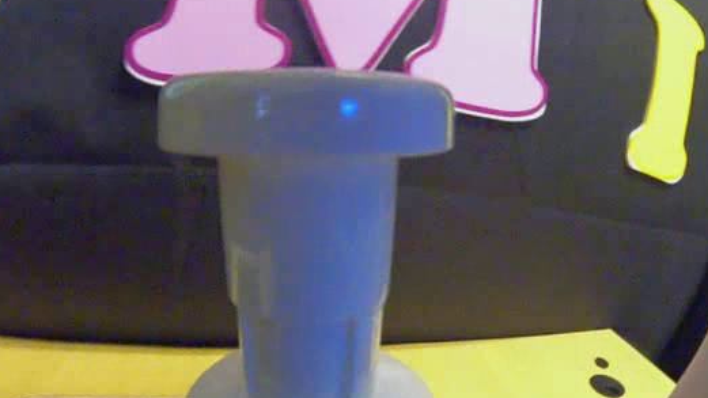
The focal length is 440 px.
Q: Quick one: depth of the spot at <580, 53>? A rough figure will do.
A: 16 inches
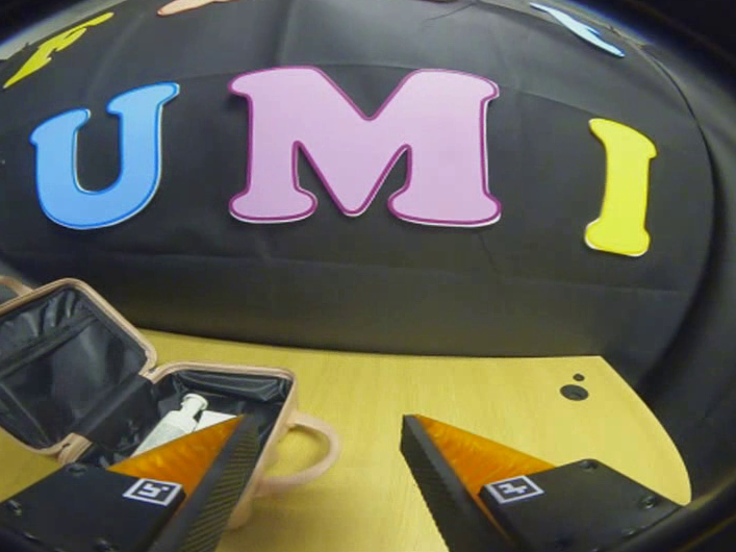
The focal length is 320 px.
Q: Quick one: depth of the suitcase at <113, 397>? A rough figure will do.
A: 11 inches
